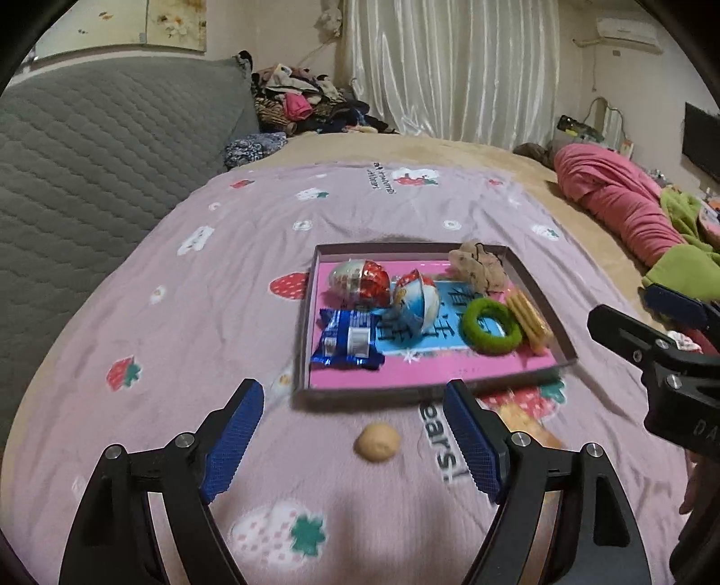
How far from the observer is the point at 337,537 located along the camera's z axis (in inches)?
6.20

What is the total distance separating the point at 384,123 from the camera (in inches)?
70.01

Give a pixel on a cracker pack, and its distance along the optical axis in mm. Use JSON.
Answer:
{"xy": [529, 317], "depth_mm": 275}

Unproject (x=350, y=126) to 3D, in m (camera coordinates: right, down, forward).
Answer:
(-0.034, -1.190, 1.537)

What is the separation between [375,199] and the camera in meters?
0.56

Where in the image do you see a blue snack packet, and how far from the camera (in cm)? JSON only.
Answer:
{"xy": [348, 344], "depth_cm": 27.2}

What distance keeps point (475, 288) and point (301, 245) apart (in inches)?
10.71

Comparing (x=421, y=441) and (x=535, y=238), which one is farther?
(x=535, y=238)

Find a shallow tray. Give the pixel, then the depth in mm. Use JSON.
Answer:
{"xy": [407, 393], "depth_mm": 240}

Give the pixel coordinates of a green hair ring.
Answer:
[492, 325]

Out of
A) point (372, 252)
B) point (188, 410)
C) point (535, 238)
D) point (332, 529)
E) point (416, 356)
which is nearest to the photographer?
point (332, 529)

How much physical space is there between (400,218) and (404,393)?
353 millimetres

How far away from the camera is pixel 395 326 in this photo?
0.32 m

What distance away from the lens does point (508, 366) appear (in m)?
0.27

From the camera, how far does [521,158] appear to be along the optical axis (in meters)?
1.16

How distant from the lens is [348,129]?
1.52 metres

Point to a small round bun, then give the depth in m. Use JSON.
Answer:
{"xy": [377, 442], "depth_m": 0.208}

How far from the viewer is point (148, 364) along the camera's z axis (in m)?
0.26

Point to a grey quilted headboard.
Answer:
[90,149]

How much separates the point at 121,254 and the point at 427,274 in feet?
2.18

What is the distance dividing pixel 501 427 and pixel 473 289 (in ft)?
0.96

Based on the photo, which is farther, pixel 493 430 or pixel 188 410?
pixel 188 410

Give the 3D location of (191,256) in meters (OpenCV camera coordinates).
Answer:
(-0.286, -0.091, 0.421)
